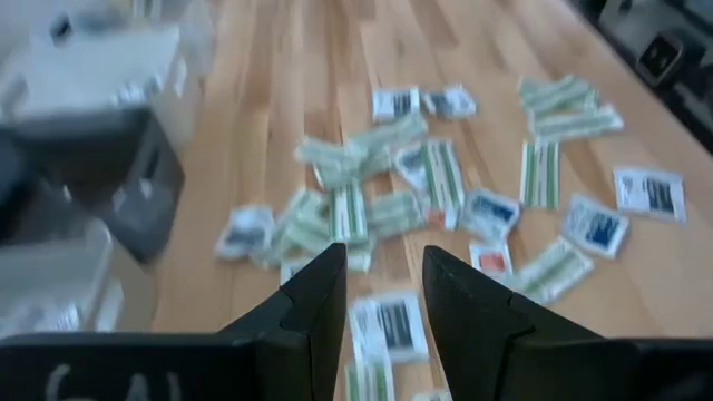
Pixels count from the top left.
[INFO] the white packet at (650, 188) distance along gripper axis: 222 mm
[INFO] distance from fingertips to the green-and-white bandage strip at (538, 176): 298 mm
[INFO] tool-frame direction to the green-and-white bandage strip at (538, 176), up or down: down
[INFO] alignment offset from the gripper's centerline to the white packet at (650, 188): 261 mm to the right / 45 mm down
